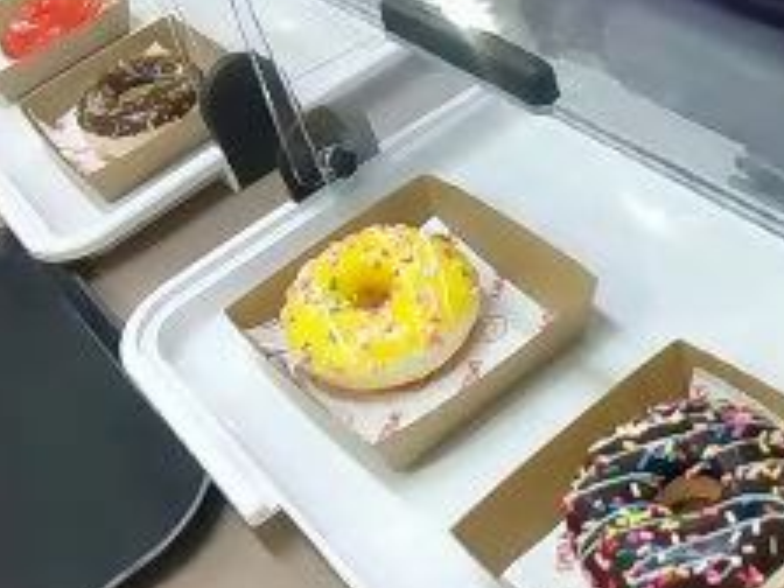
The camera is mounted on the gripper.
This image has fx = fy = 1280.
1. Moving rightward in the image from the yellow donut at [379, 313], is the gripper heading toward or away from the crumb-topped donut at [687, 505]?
toward
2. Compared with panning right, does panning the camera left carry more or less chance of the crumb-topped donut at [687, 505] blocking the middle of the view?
less
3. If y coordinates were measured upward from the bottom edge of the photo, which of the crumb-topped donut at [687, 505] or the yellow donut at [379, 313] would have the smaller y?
the crumb-topped donut
